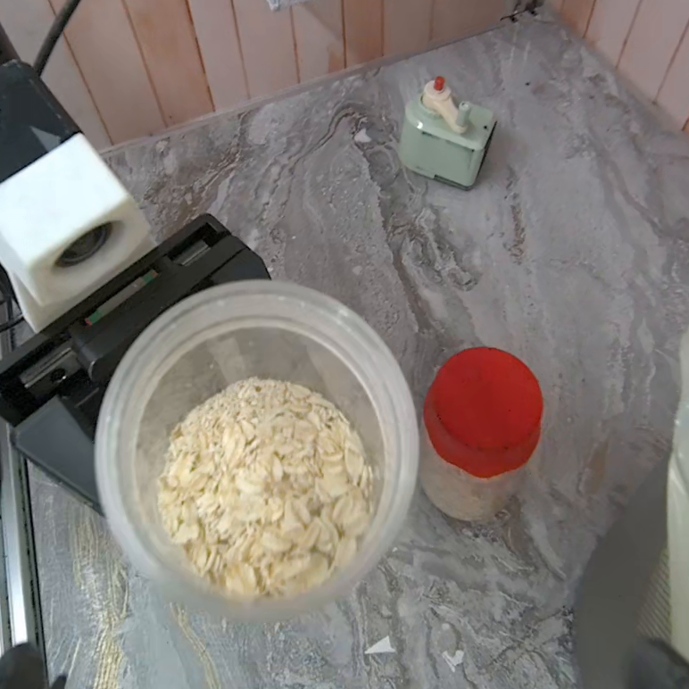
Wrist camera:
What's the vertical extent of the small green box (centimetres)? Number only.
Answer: 7
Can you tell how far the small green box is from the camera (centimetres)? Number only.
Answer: 59
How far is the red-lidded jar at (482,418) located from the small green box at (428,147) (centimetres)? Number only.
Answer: 33
